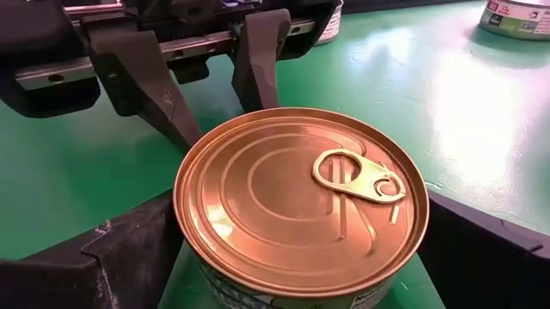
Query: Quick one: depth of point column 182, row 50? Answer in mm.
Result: approx. 147 millimetres
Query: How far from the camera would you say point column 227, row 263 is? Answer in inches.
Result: approx. 2.9 inches
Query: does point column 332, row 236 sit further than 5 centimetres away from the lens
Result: yes
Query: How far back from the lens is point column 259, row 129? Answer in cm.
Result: approx. 10.8 centimetres
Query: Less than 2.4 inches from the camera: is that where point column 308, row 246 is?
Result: no
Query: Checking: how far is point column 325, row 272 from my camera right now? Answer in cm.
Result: approx. 7.3 centimetres
